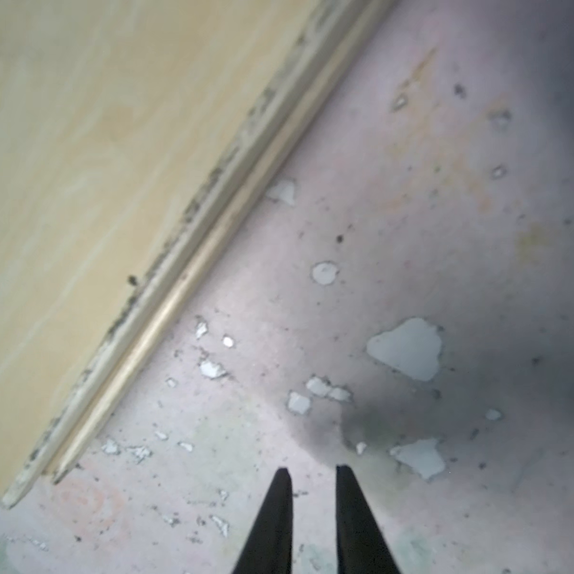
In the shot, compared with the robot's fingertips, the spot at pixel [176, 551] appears lower.
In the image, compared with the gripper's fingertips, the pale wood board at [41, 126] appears higher.
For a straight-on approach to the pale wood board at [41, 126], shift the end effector 5.9cm to the left and 8.8cm up.
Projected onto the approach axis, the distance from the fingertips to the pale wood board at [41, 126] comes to 1.6cm.
